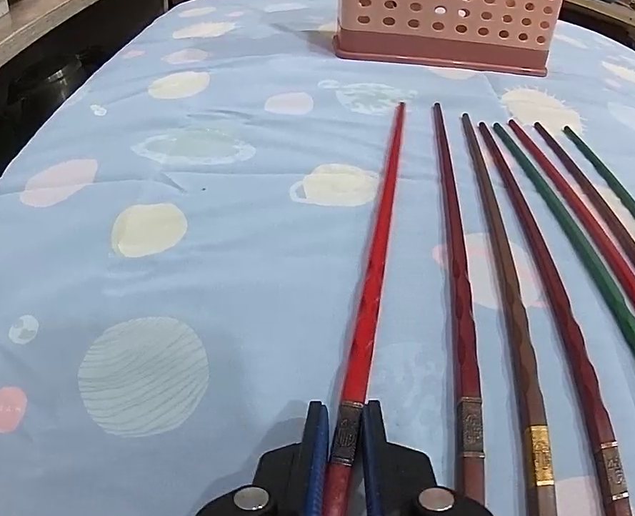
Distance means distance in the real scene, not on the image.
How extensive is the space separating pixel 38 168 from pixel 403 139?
21.6 centimetres

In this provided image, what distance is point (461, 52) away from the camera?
1.021 feet

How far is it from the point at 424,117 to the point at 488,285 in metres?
0.13

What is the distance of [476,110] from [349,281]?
171 mm

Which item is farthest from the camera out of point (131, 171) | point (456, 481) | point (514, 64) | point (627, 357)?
point (514, 64)

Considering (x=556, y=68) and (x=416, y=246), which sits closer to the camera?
(x=416, y=246)

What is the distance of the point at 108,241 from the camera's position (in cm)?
17.9

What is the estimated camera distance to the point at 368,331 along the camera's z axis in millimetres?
146

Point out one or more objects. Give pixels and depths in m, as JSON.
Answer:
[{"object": "pink basket", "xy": [443, 10], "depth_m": 0.288}, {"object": "bright red chopstick", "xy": [378, 265], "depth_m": 0.167}]

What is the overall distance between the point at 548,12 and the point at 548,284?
0.27m

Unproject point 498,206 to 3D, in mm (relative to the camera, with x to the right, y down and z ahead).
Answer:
(85, -25, 194)

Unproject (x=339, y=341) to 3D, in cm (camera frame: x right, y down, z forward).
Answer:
(0.7, 2.8, 14.5)

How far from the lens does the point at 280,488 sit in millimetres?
82

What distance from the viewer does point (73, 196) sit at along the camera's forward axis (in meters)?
0.20

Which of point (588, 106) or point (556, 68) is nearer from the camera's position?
point (588, 106)

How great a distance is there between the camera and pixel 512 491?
10.7cm

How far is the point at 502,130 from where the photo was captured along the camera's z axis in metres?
0.24

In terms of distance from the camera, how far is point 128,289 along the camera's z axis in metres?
0.16
